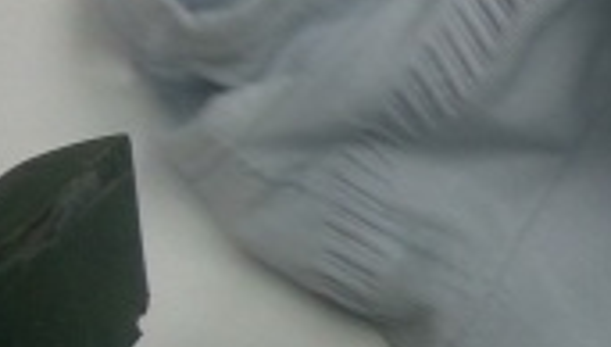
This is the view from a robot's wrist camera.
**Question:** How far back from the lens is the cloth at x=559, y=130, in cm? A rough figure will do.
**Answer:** 20 centimeters

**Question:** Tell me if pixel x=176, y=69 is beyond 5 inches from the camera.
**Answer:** yes

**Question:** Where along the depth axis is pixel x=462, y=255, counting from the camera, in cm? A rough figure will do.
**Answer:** 20 centimeters

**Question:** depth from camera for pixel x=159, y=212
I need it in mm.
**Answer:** 230 millimeters

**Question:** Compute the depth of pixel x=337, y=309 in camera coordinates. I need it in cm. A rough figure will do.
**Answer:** 21 centimeters

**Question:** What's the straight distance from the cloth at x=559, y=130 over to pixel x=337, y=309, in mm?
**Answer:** 77 millimeters

